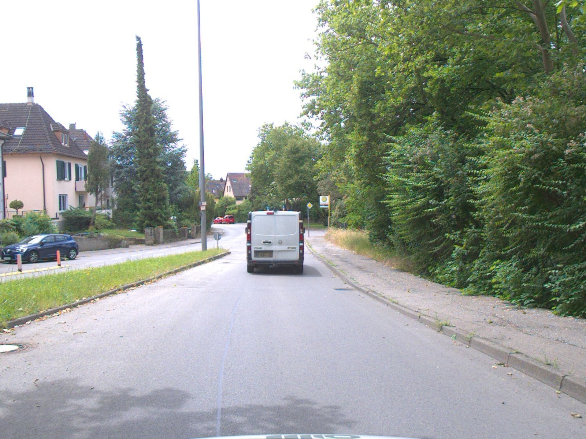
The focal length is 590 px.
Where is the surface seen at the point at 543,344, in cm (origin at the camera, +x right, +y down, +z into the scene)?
(287, 136, 683)

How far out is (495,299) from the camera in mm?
10925

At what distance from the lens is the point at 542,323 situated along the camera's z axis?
8.17 meters

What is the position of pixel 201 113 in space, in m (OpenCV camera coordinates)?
(-4.45, -4.91, 28.68)

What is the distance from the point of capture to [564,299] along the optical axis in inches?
346

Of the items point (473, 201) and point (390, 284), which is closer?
point (473, 201)

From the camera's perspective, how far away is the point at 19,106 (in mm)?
54438

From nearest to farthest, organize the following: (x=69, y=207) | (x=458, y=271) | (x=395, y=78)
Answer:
(x=458, y=271), (x=395, y=78), (x=69, y=207)

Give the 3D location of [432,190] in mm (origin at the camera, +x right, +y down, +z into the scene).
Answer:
(3533, -708, 15014)

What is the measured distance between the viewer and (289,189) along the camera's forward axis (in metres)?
78.2

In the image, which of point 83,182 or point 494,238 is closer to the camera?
point 494,238

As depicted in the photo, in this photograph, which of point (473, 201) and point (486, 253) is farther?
point (473, 201)

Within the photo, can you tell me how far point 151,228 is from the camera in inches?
1879

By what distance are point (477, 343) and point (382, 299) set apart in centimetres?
477

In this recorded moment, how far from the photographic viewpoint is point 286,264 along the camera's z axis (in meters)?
18.1

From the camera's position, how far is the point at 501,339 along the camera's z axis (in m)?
7.22

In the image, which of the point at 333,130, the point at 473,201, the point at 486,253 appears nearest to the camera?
the point at 486,253

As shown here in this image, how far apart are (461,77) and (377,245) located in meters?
10.3

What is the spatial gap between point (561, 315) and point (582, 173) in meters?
2.07

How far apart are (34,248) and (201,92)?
12.1m

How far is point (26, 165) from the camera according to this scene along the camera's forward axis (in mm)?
50064

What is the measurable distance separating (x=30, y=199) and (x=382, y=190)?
124ft

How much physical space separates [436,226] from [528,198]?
252 inches
